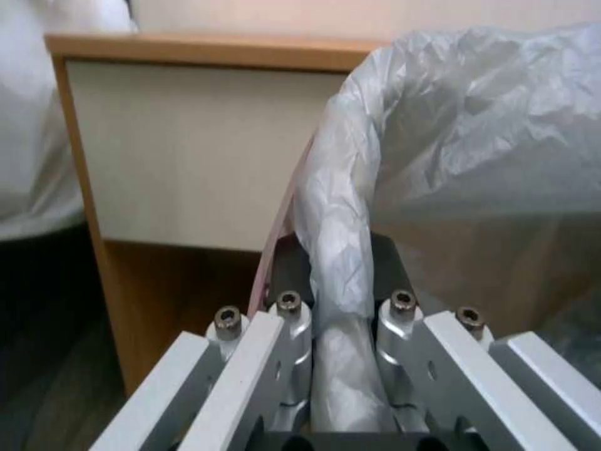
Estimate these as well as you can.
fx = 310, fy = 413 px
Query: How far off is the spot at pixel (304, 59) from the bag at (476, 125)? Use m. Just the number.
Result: 0.154
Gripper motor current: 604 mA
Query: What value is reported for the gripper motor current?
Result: 604 mA
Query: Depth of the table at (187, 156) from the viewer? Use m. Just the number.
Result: 0.309
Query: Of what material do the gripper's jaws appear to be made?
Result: The gripper's jaws appear to be made of metal.
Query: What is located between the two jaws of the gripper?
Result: A translucent, crumpled plastic sheet
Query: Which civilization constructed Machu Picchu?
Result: Machu Picchu was constructed by the Inca civilization.
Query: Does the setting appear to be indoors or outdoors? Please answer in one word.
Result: Indoors
